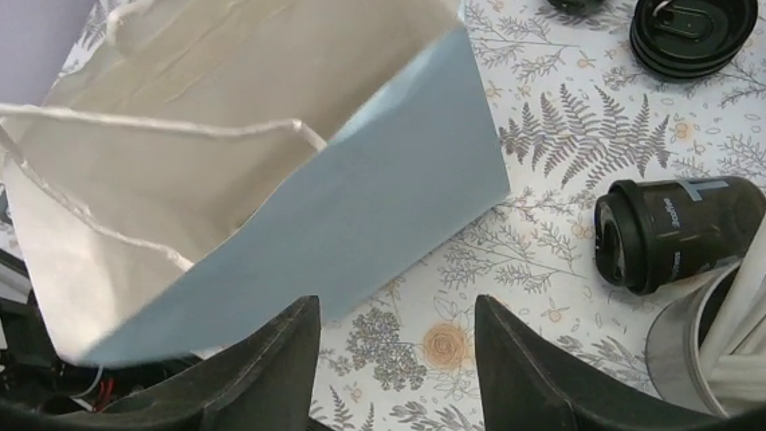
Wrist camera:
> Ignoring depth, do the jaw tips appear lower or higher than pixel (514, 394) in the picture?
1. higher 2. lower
1
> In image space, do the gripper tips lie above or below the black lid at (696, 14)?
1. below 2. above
1
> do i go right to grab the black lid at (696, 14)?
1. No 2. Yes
2
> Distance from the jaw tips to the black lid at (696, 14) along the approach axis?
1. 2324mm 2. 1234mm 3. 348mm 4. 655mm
3
